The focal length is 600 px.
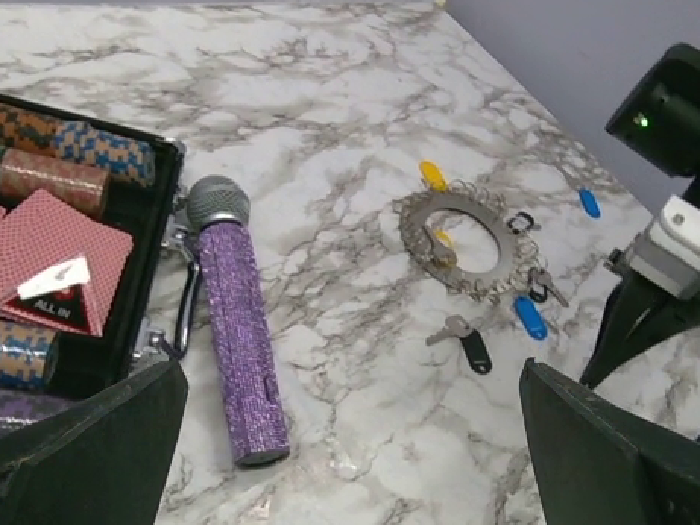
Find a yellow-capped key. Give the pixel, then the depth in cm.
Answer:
[431,176], 66.4 cm

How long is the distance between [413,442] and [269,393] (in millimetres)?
126

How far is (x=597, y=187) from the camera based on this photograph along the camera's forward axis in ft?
2.558

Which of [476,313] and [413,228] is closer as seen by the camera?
[476,313]

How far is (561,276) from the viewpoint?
0.633 m

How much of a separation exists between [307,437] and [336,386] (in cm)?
5.1

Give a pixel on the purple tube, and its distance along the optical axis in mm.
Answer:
(239, 346), 408 mm

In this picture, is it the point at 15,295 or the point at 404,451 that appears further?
the point at 404,451

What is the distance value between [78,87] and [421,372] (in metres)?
0.407

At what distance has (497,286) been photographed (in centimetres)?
58.5

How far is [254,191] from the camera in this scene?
558 millimetres

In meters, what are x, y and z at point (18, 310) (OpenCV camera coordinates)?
(-0.211, 0.031, 0.384)

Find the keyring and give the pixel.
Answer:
(482, 278)

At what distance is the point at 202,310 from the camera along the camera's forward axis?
1.496ft

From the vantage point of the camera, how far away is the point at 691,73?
36.6cm

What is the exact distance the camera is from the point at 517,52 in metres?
0.933

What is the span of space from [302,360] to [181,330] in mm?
93

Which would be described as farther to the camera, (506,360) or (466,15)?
(466,15)

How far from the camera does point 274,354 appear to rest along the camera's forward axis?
1.491 ft

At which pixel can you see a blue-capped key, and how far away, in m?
(532, 319), 0.570 m

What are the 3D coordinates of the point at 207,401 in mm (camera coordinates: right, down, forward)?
(-99, 97, 412)
